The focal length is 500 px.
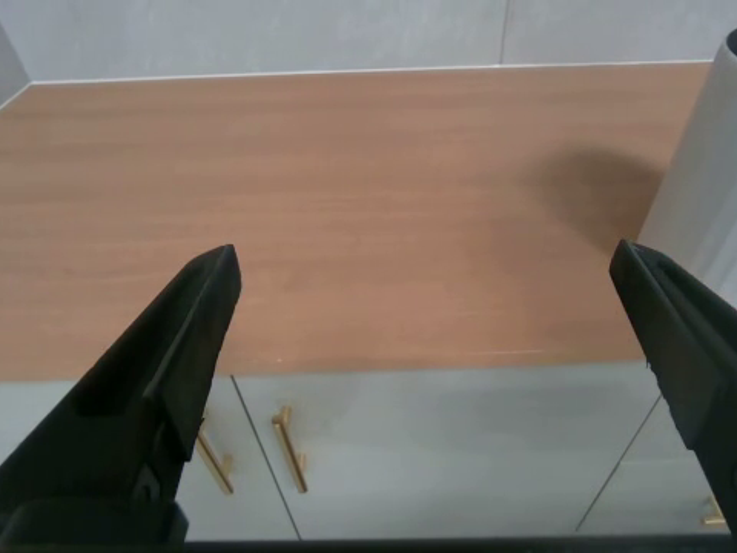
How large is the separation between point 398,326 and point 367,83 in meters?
0.513

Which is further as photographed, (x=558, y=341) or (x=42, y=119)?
(x=42, y=119)

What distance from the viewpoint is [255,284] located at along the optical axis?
465 mm

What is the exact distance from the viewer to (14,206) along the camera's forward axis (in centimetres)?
57.9

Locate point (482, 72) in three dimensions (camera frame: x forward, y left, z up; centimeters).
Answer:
(81.4, -19.2, 33.8)

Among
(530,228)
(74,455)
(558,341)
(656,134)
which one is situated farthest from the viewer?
(656,134)

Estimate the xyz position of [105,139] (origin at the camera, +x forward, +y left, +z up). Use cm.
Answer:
(68.7, 35.6, 18.7)

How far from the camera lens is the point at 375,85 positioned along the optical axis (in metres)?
0.788

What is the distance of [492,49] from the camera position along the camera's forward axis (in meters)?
0.808

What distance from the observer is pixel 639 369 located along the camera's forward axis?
42.5 cm

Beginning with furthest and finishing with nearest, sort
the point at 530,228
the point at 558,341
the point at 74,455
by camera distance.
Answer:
the point at 530,228 > the point at 558,341 > the point at 74,455

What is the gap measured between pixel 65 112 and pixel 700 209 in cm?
82.6

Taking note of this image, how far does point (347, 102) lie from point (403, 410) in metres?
0.481

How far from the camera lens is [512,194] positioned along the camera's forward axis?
554 millimetres

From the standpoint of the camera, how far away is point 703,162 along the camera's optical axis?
35.4 cm

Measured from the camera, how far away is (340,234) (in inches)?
20.20

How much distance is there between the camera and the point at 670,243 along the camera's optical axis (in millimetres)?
402

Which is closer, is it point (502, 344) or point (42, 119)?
point (502, 344)

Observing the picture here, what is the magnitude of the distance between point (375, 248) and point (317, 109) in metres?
0.327

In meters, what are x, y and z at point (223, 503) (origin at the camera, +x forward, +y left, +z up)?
(0.636, 0.184, -0.290)

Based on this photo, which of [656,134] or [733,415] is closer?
[733,415]

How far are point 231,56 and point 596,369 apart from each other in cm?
72.4

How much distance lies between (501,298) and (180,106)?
575 millimetres
